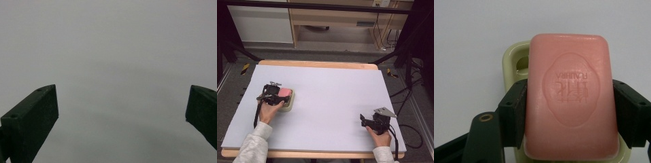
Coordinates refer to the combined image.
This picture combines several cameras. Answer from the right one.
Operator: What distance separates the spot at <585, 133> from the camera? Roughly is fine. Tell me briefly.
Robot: Its depth is about 7 cm.
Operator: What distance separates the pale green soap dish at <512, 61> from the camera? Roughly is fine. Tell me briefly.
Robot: Its depth is about 14 cm.
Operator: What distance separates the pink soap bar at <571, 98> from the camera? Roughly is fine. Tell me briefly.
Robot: Its depth is about 7 cm.
